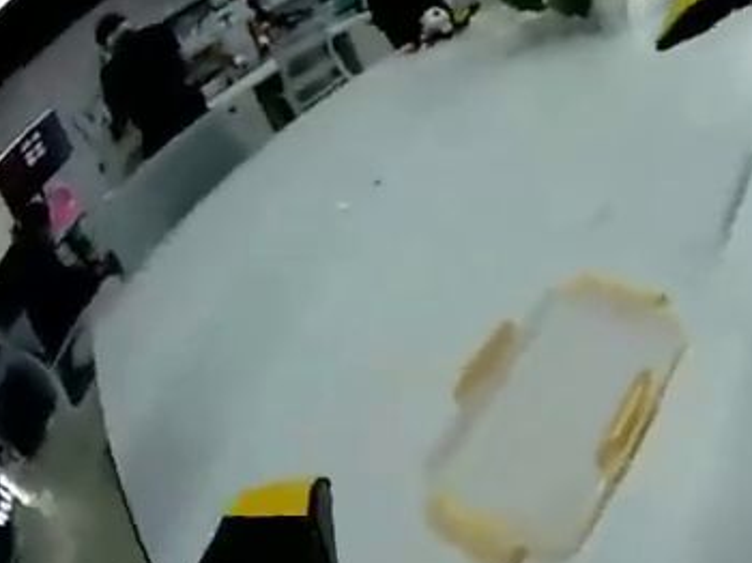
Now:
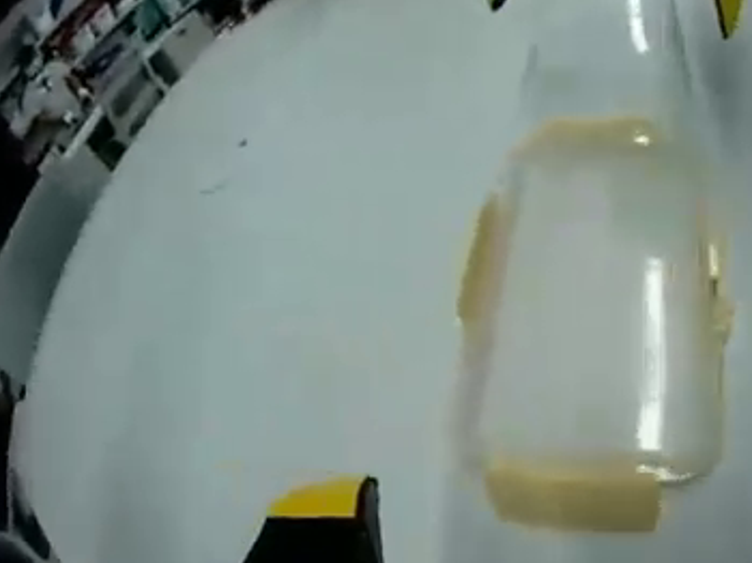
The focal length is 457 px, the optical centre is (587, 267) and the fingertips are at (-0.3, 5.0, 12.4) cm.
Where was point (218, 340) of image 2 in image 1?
[304, 330]
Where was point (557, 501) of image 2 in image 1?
[466, 538]
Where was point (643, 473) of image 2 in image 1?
[519, 545]
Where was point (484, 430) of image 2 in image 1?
[444, 479]
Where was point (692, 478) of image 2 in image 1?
[552, 558]
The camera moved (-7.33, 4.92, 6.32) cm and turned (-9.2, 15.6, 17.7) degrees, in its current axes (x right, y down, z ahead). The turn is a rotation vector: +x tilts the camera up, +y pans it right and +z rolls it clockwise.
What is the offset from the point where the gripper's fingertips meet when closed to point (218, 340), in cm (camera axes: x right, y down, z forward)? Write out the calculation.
In image 1: (304, 330)
Lens distortion: too large to triangulate
Depth by eye ≈ 22.9 cm
Right of the camera ≈ -24.8 cm
Down from the camera ≈ 4.9 cm
From the fingertips = (right, down, depth) − fingertips = (-24.8, 4.9, 22.9) − (-0.3, 5.0, 12.4) = (-24.5, -0.1, 10.5) cm
Between the fingers? no
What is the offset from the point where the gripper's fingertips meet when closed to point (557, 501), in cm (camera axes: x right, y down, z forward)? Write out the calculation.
In image 1: (466, 538)
Lens distortion: noticeable, but triangulation still works here
Corrected for the turn = (466, 538) rotated by (9.2, -15.6, -17.7) degrees = (420, 507)
Parallax in x = 420 − 557 = -137 px
Pixels from centre = 420 − 587 = -167 px
Depth = (focal length × move right − pixels from centre × move ahead) ÷ parallax = (457 × (-7.33) − (-167) × 6.32) ÷ (-137) = (-3349.81 − (-1055.44)) ÷ (-137) = -2294.37 ÷ (-137) = 16.7 cm
Right of the camera ≈ -1.2 cm
Down from the camera ≈ 9.5 cm
From the fingertips = (right, down, depth) − fingertips = (-1.2, 9.5, 16.7) − (-0.3, 5.0, 12.4) = (-0.9, 4.5, 4.3) cm
Between the fingers? no
